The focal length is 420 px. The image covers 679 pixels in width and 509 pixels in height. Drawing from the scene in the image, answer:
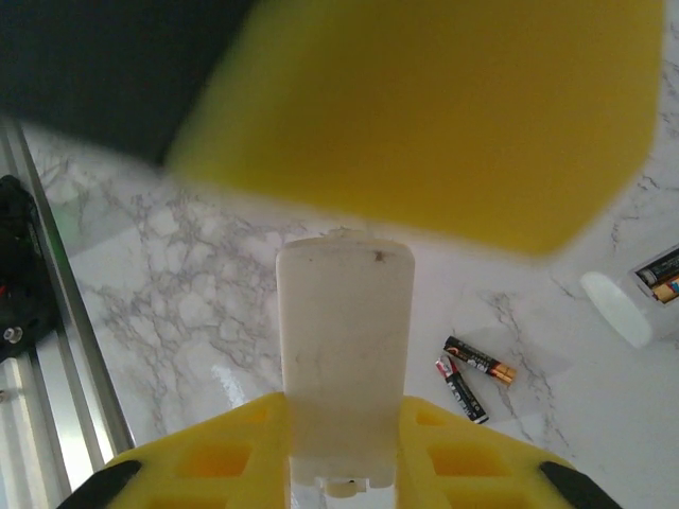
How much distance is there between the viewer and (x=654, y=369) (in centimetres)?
22.8

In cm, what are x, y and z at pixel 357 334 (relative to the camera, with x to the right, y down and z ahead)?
(0.4, 1.5, 8.3)

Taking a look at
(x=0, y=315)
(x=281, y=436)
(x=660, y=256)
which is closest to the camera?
(x=281, y=436)

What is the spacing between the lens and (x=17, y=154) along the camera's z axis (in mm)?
456

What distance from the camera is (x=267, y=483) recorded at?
0.06 meters

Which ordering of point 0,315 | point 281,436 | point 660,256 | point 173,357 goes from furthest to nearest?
point 0,315
point 173,357
point 660,256
point 281,436

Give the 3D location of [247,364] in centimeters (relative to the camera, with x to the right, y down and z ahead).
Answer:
(-6.4, 7.5, 29.4)

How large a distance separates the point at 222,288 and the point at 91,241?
0.497 ft

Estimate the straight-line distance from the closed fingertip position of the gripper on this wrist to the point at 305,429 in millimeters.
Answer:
10

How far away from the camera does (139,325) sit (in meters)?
0.33

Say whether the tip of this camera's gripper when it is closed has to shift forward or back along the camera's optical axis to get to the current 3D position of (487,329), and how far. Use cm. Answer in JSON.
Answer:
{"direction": "forward", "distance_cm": 16.7}

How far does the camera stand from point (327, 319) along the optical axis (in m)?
0.08

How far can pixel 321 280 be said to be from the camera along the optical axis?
0.08m

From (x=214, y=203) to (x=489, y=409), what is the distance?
26.2 centimetres

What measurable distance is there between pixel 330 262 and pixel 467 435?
39 mm

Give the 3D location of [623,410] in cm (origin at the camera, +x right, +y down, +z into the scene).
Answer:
(15.5, 8.3, 22.5)

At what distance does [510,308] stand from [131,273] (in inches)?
11.76

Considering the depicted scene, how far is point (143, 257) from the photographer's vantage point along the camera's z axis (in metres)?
0.35

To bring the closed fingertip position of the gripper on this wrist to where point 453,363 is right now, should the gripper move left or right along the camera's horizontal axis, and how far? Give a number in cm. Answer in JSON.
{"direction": "right", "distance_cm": 6.8}

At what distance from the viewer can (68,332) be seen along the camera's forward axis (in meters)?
0.35

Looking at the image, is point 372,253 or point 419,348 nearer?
point 372,253

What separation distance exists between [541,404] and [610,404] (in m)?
0.04

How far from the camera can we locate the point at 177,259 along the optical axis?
0.34 meters

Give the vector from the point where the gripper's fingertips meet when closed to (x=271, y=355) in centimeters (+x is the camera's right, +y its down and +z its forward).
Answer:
(-4.8, 3.2, 19.8)

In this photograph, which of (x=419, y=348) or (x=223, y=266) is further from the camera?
(x=223, y=266)

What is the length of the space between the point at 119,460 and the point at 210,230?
296mm

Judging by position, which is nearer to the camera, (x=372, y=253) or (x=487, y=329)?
(x=372, y=253)
